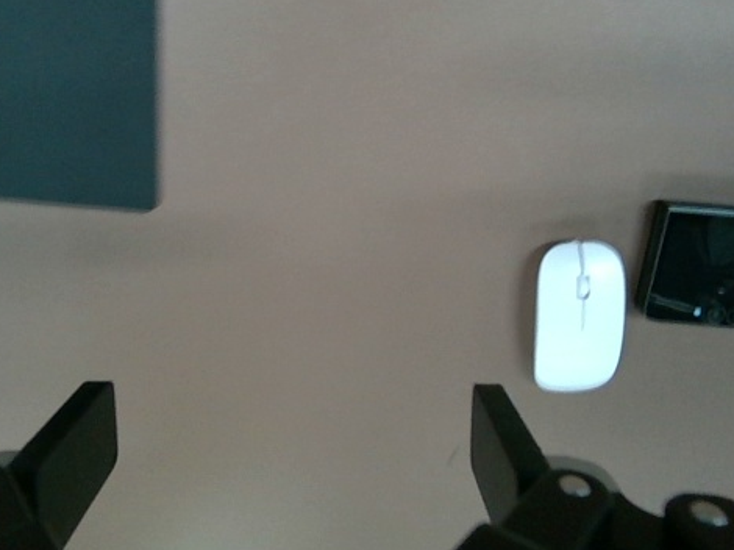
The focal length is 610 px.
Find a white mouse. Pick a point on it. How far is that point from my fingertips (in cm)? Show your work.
Where the fingertips would meet: pixel (293, 417), depth ≈ 16.4 cm
White mouse: pixel (581, 274), depth ≈ 39.9 cm
Forward = object depth − fingertip depth = 39.9 − 16.4 = 23.5 cm
Right of the fingertips ≈ 17.6 cm
Down from the fingertips ≈ -0.5 cm
Distance = √(forward² + right² + down²) = √(23.5² + 17.6² + (-0.5)²) = 29.4 cm
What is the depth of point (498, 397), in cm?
14.2
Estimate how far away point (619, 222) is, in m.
0.411
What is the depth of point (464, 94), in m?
0.392
